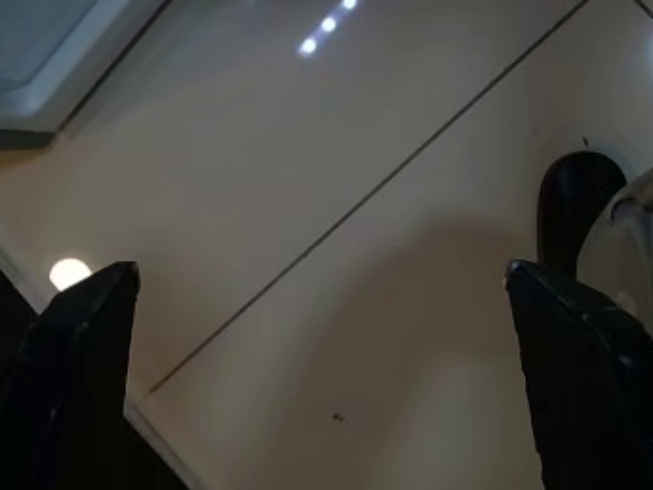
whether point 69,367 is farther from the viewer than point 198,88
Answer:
No
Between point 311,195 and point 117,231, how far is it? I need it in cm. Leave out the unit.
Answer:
16.9
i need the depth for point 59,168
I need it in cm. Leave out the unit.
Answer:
64.8
